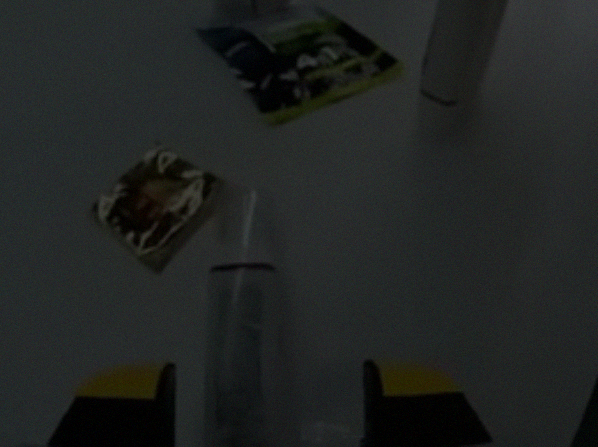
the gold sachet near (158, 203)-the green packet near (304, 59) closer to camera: the gold sachet
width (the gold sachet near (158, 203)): 6 cm
